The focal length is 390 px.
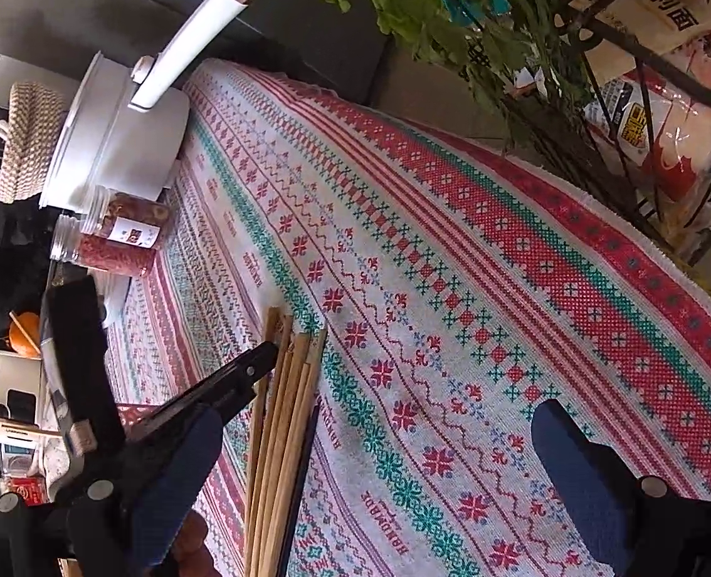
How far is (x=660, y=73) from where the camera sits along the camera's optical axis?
0.058m

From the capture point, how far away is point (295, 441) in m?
0.227

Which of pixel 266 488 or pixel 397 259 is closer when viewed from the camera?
pixel 397 259

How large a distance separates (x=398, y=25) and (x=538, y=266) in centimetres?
11.4

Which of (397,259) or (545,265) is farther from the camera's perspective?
(397,259)

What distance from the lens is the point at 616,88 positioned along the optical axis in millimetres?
126

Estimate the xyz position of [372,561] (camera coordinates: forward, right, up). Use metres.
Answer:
(0.175, 0.007, -0.151)

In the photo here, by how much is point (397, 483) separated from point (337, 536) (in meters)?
0.060

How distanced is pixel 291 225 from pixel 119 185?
0.298 metres

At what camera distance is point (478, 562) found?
13.8cm

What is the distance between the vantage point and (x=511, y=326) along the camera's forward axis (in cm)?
15.3

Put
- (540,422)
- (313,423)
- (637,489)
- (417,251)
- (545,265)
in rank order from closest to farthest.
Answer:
(637,489), (540,422), (545,265), (417,251), (313,423)

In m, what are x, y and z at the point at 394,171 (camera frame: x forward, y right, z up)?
(0.218, 0.022, 0.069)

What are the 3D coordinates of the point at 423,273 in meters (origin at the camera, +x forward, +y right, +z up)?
(0.188, 0.033, 0.007)

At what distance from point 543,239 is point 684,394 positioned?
89mm

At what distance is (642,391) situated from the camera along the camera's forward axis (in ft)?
0.366

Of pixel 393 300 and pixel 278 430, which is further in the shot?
pixel 278 430

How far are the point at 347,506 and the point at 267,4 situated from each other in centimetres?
62.6

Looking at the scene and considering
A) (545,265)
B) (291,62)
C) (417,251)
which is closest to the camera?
(545,265)

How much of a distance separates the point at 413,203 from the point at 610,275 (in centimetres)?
11.0

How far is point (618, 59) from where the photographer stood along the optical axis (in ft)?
0.376

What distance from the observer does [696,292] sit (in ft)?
0.338

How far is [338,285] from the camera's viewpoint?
0.232 meters
